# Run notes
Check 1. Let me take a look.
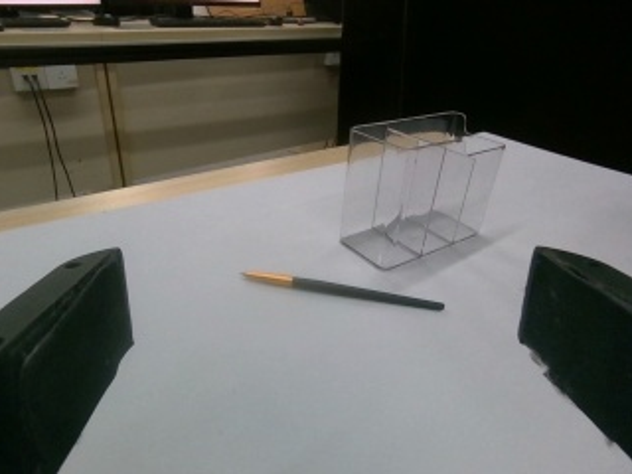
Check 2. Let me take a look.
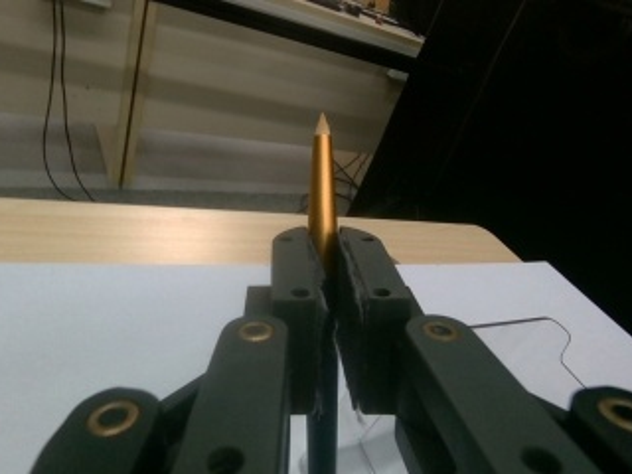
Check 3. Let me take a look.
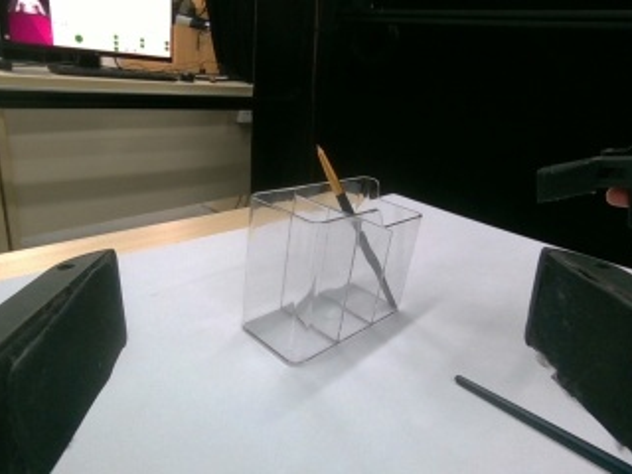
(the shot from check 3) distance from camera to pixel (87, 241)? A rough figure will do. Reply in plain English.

Pixel (87, 241) appears at a camera distance of 45 cm.

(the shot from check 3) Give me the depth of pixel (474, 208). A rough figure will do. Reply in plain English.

The depth of pixel (474, 208) is 129 cm.

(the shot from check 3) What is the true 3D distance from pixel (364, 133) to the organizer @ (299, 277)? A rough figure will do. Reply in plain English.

A straight line from pixel (364, 133) to the organizer @ (299, 277) would be 132 cm long.

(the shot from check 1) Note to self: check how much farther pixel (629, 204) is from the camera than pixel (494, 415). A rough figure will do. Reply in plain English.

From the camera, pixel (629, 204) is more distant than pixel (494, 415) by 26 cm.

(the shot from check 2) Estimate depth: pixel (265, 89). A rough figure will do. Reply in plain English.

Seen from the camera, pixel (265, 89) lies at a depth of 150 cm.

